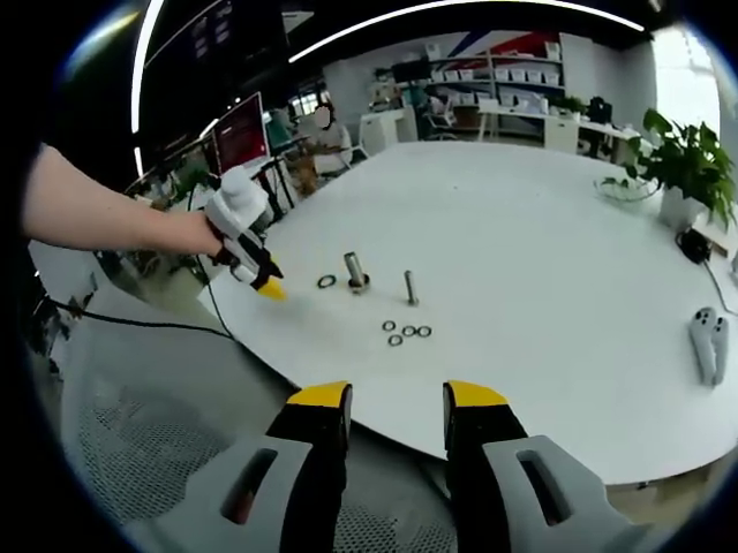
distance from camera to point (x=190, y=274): 84.3 inches
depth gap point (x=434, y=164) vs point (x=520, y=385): 22.6 inches
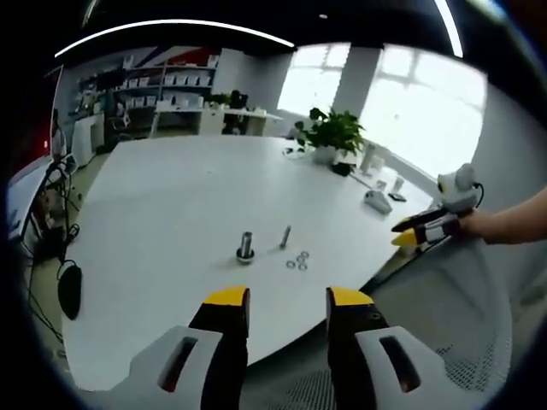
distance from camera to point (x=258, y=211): 19.7 inches
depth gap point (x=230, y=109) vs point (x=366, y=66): 38.7 inches
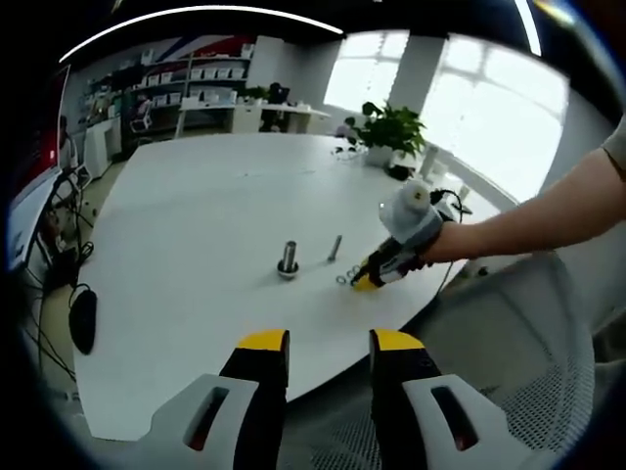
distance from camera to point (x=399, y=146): 36.1 inches
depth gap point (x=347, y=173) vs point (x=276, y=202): 11.7 inches
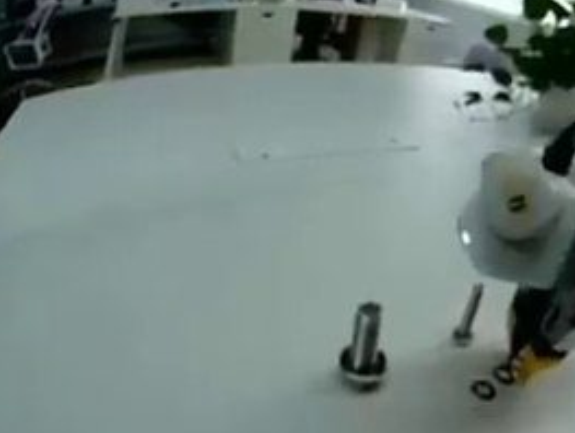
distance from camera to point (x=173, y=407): 12.3 inches
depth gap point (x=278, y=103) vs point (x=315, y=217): 15.0 inches
